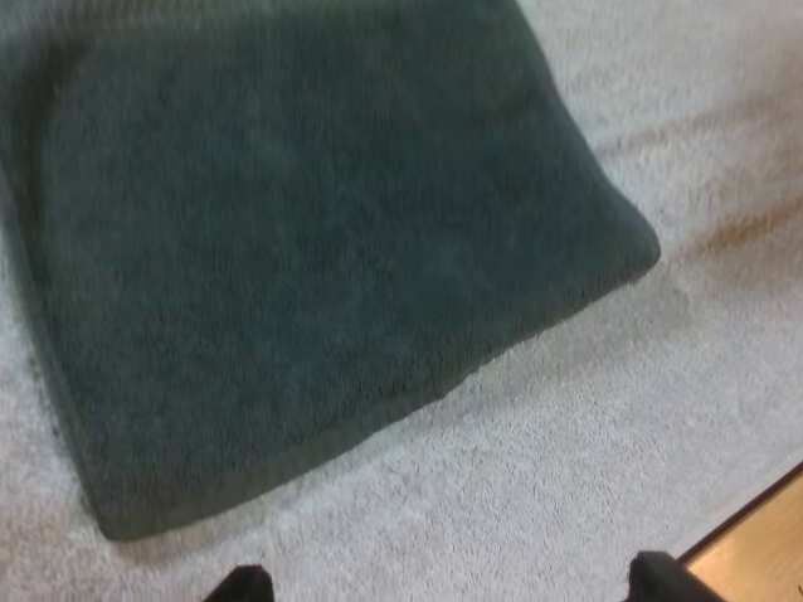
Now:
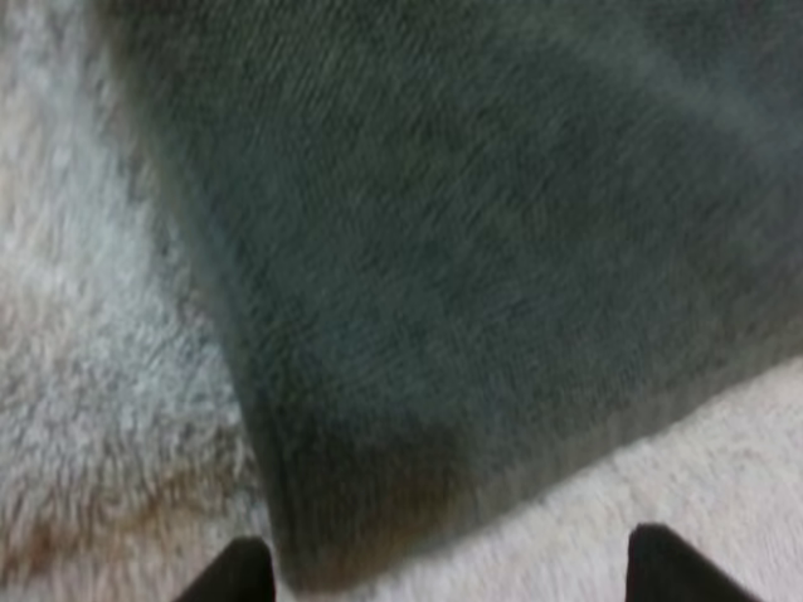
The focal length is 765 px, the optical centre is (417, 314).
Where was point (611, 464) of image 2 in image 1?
[394, 450]
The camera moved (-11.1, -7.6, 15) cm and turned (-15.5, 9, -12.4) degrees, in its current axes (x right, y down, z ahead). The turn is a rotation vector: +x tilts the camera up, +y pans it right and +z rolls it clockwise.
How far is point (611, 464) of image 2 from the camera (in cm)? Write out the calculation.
In image 1: (394, 450)
Lens distortion: small
Without the rotation = (394, 450) rotated by (15.5, -9, 12.4) degrees = (267, 222)
Shift in x = 267 - 611 = -344 px
Pixels from centre = 267 - 417 = -150 px
Depth = (focal length * move right - pixels from centre * move ahead) / shift = (765 * (-11.1) - (-150) * 15) / (-344) = (-8491.5 - (-2250)) / (-344) = -6241.5 / (-344) = 18.1 cm
